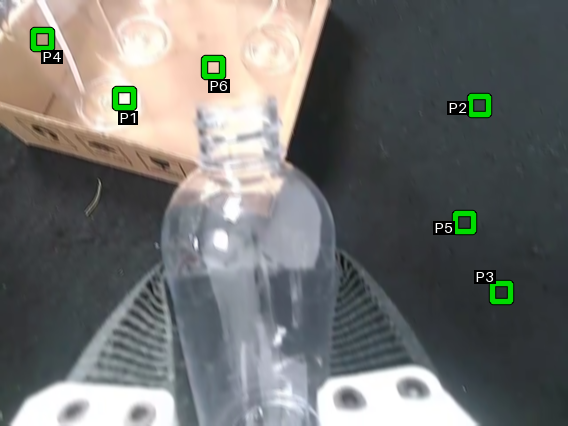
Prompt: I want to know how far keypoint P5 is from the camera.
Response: 9.2 inches

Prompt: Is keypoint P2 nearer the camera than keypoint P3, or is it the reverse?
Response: keypoint P3

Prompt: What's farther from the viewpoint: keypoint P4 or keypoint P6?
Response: keypoint P6

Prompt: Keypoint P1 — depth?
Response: 9.7 inches

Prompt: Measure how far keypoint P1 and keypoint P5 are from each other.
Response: 8.4 inches

